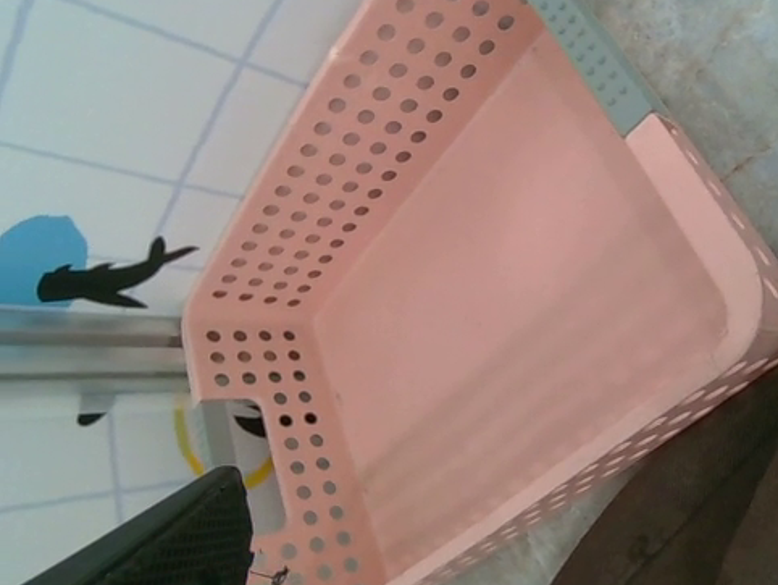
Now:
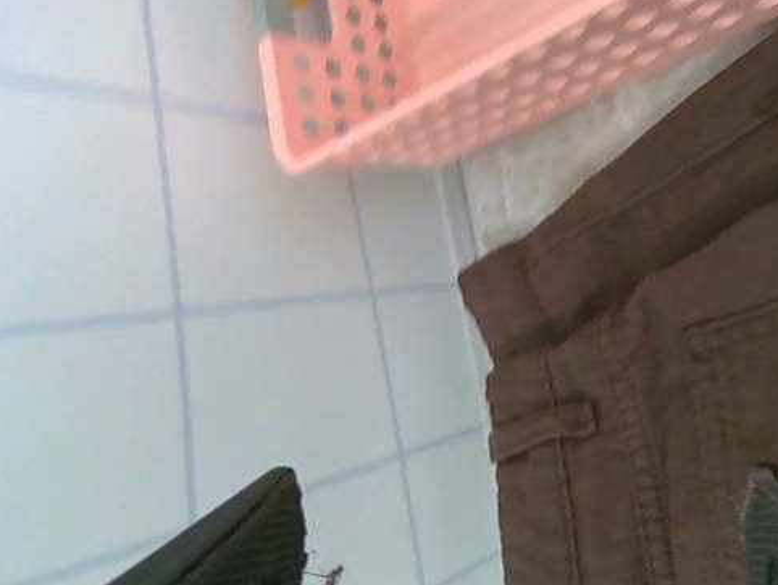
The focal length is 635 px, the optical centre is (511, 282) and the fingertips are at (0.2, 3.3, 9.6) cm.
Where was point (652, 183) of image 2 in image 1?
out of view
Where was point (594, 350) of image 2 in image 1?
out of view
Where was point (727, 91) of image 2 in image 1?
[607, 536]
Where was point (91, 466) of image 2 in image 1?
out of view
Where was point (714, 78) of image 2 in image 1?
[598, 519]
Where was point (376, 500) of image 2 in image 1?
out of view
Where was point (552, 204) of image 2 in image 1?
out of view
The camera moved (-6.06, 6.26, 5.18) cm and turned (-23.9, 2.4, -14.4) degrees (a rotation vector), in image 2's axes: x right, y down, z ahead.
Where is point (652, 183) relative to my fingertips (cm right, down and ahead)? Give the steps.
Match in image 1: out of view, so can't triangulate
Estimated depth ≈ 23.8 cm
Right of the camera = (x − centre x) × depth ÷ focal length = (652 − 511) × 23.8 ÷ 635 = 5.3 cm
Down from the camera = (y − centre y) × depth ÷ focal length = (183 − 282) × 23.8 ÷ 635 = -3.7 cm
Offset = (right, down, depth) − fingertips = (5.3, -3.7, 23.8) − (0.2, 3.3, 9.6) = (5.1, -7.0, 14.2) cm
Is that point where the fingertips would close? no
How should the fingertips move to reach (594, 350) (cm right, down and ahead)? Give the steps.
Match in image 1: out of view, so can't triangulate
Estimated depth ≈ 25.1 cm
Right of the camera = (x − centre x) × depth ÷ focal length = (594 − 511) × 25.1 ÷ 635 = 3.3 cm
Down from the camera = (y − centre y) × depth ÷ focal length = (350 − 282) × 25.1 ÷ 635 = 2.7 cm
Offset = (right, down, depth) − fingertips = (3.3, 2.7, 25.1) − (0.2, 3.3, 9.6) = (3.1, -0.6, 15.5) cm
Is that point where the fingertips would close? no
